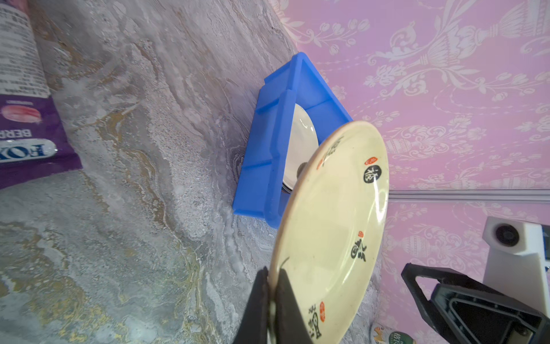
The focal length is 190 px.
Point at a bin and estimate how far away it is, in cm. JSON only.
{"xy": [259, 178], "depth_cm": 25.1}
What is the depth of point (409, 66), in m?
0.448
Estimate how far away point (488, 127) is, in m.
0.512
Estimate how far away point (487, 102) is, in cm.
46.3
